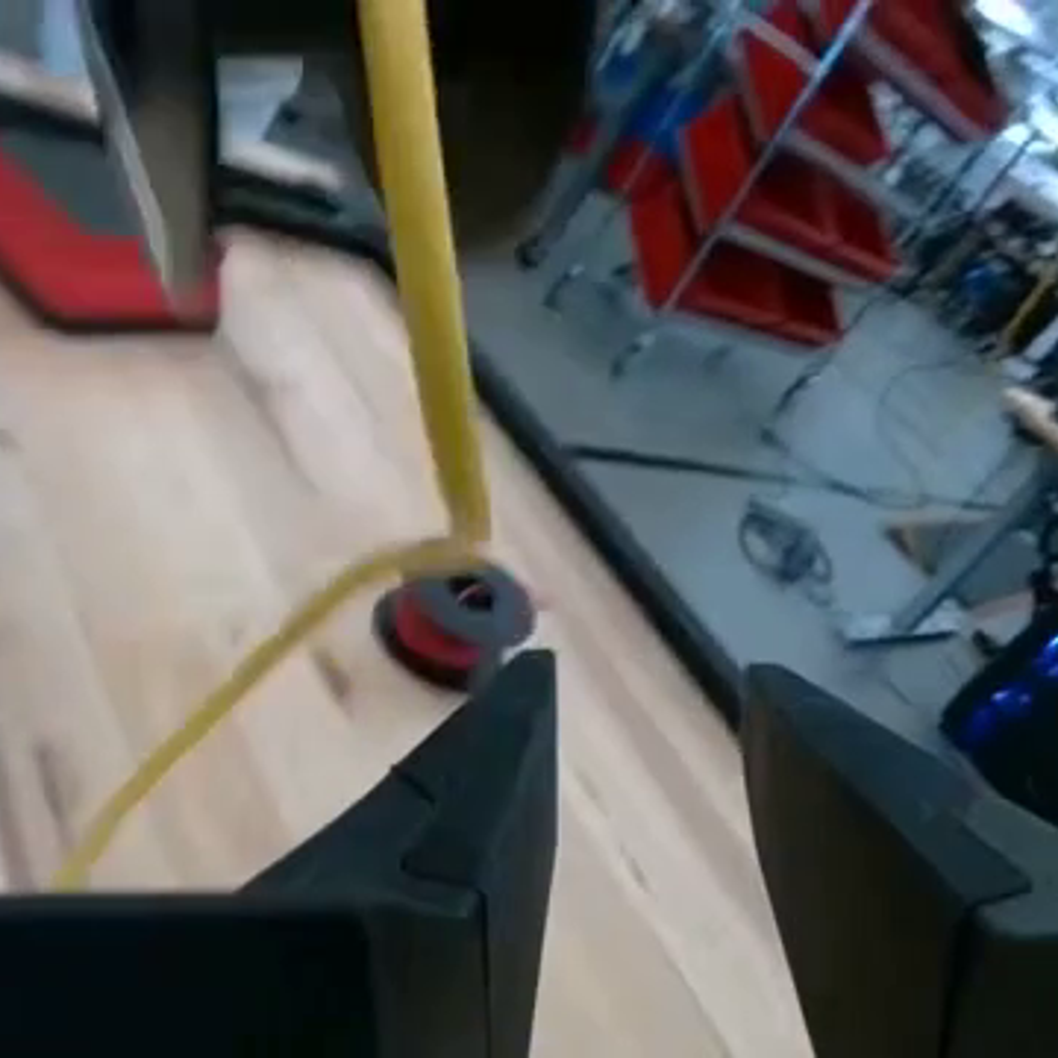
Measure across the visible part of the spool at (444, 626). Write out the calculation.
Actual size ≈ 6.4 cm
Edge pixels: (406, 666), (501, 570)
Size in pixels = √((501 - 406)² + (666 - 570)²) = 135 px
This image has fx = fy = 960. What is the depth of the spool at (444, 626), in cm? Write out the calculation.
Depth = focal length · actual size / size in pixels = 960 · 6.4 / 135 = 45.5 cm
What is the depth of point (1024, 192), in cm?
422.5
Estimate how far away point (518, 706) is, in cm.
8.9
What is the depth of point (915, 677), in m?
2.612
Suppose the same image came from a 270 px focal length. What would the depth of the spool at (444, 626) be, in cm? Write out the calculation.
Depth = focal length · actual size / size in pixels = 270 · 6.4 / 135 = 12.8 cm
